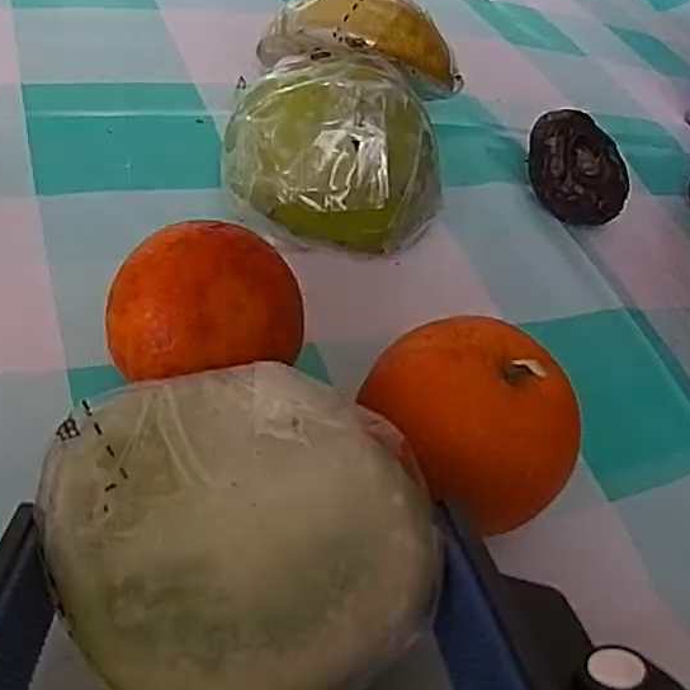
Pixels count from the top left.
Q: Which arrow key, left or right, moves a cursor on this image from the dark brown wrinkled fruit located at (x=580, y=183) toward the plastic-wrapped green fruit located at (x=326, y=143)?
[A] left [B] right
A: A
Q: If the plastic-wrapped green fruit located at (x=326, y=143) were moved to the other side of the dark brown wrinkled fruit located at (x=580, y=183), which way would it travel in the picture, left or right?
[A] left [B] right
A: B
